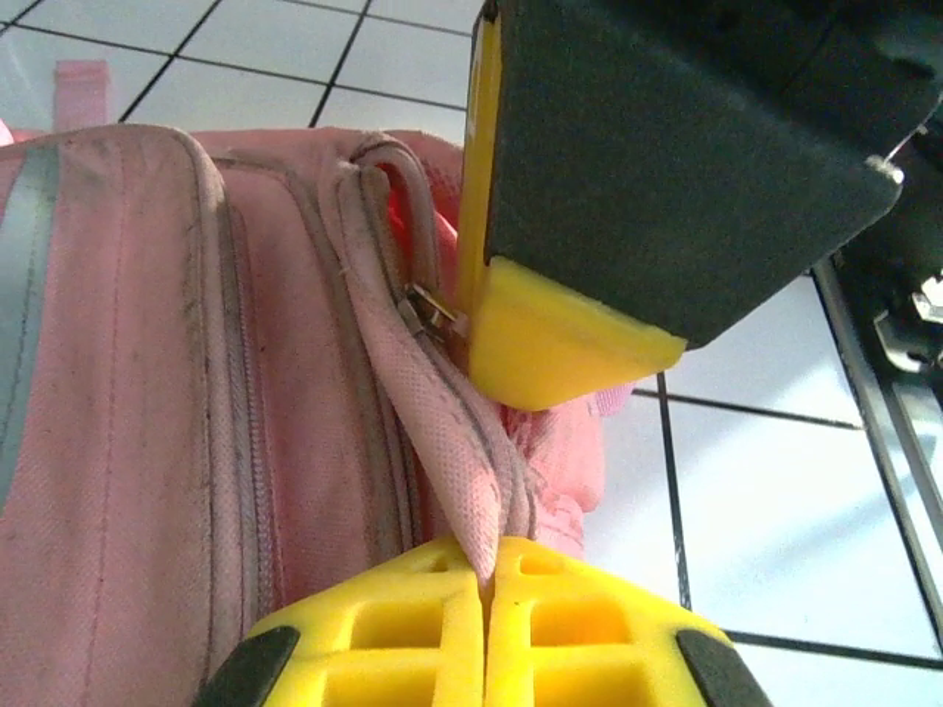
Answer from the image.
Prompt: In the wrist cam view, is the fabric lip located at (472, 486) up or down from where the gripper points, and by how much? Roughly is fine.
Response: The fabric lip located at (472, 486) is 0.02m up.

